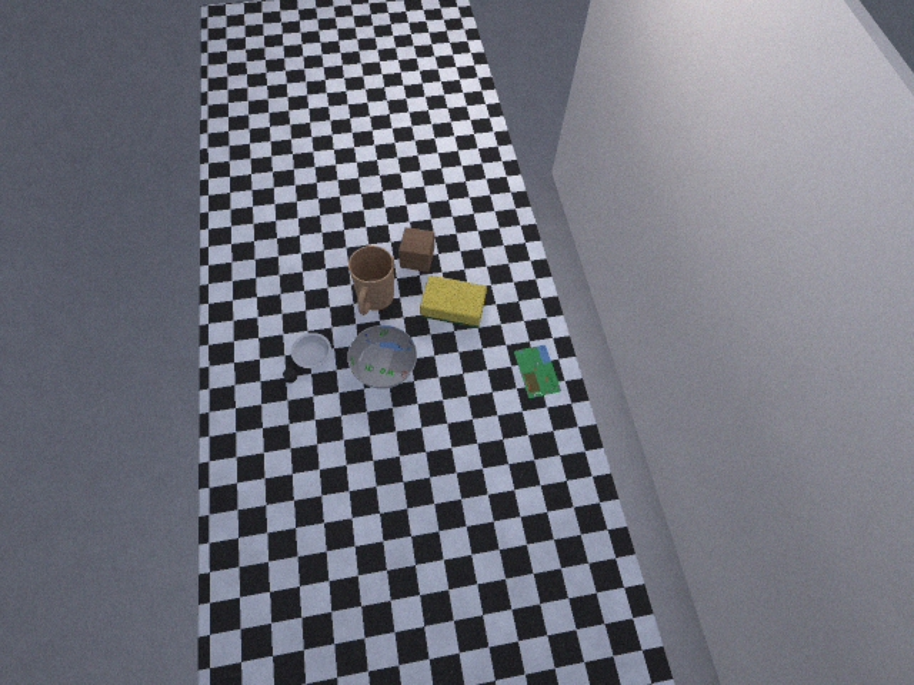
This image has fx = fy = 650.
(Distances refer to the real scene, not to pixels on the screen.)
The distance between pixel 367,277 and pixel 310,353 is 163 millimeters.
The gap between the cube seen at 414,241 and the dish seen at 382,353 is 135 millimeters.
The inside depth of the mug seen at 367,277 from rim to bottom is 85 millimeters.
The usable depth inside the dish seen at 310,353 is 10 millimeters.
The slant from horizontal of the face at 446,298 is 0 degrees.
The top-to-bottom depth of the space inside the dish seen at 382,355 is 32 millimeters.
